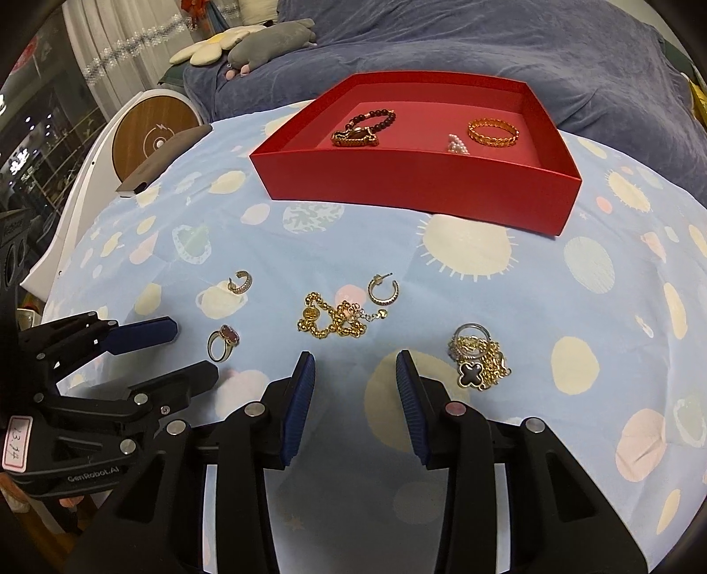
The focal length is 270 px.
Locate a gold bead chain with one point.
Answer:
[335, 322]

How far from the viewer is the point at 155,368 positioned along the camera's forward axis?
0.15m

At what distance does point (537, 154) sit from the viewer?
0.20 meters

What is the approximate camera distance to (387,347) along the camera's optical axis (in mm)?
137

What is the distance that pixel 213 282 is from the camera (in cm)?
18.6

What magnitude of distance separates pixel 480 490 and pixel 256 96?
1151mm

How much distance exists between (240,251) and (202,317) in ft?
0.20

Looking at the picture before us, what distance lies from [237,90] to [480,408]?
1.23 metres

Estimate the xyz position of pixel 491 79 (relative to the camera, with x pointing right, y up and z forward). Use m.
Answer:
(0.172, 0.261, 0.234)

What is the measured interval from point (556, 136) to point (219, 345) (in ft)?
0.94

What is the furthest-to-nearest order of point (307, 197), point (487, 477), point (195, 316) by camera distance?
point (307, 197), point (195, 316), point (487, 477)

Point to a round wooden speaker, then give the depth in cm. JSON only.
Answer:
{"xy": [152, 134], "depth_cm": 74.8}

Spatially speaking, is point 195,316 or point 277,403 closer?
point 277,403

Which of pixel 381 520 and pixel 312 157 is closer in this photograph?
pixel 381 520

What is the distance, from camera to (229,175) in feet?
0.91

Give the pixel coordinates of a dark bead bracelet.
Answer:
[366, 126]

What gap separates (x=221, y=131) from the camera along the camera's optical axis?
15.84 inches

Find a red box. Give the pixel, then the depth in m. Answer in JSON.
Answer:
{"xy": [397, 181], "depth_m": 0.169}

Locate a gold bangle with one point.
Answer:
(493, 130)

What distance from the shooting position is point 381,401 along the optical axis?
0.12 metres

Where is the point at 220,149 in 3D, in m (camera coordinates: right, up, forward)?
(-0.202, 0.207, 0.339)

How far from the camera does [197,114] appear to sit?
892 mm

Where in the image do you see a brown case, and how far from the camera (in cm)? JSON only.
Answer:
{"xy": [165, 159], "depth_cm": 37.8}
